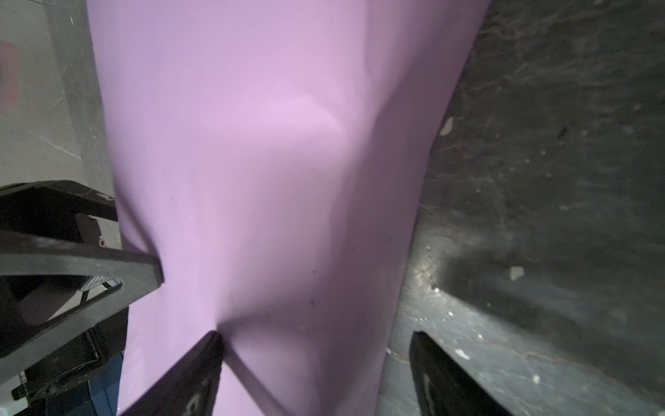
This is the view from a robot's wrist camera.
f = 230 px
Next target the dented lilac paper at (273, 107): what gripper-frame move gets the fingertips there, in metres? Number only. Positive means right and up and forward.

(-0.010, +0.083, -0.002)

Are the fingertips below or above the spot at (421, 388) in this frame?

above

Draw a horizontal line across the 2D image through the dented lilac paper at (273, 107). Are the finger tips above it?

no

